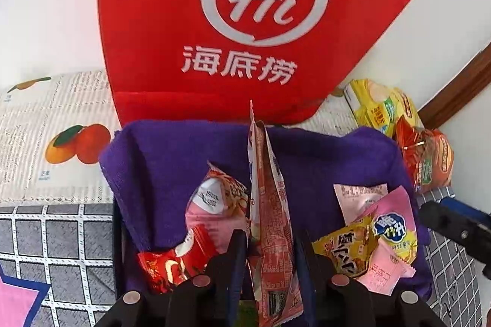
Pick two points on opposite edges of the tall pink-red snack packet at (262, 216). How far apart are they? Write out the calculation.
Real size ≈ 2.1 cm
Endpoints: (248, 219), (289, 213)
Size in pixels = √((289 − 248)² + (219 − 213)²) = 41 px
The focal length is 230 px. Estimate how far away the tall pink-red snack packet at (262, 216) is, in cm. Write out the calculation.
Depth = focal length × real size / size in pixels = 230 × 2.1 / 41 = 11.8 cm
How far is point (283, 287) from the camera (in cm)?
10.4
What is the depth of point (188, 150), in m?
0.197
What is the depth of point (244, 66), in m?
0.173
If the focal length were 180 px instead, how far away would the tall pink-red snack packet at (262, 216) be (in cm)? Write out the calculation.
Depth = focal length × real size / size in pixels = 180 × 2.1 / 41 = 9.2 cm
